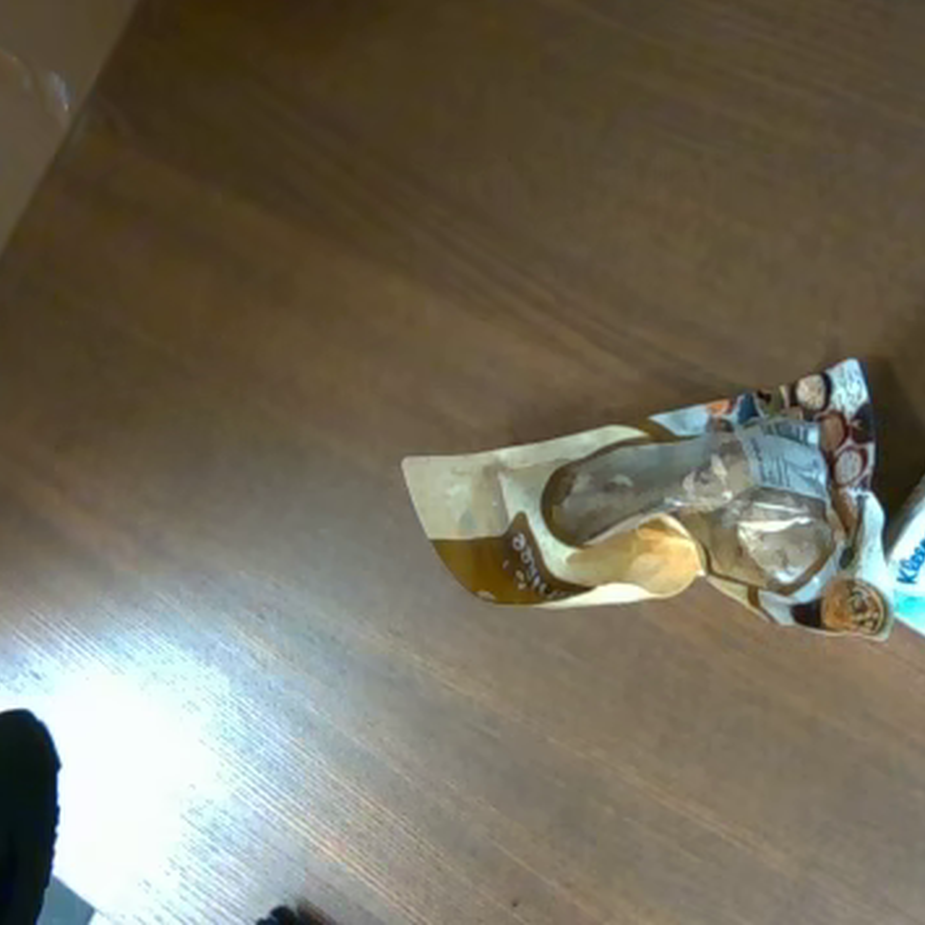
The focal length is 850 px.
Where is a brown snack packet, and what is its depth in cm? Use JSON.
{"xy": [720, 493], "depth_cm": 36.6}
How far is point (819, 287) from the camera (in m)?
0.416
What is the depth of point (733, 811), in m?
0.391
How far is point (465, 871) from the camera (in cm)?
41.3
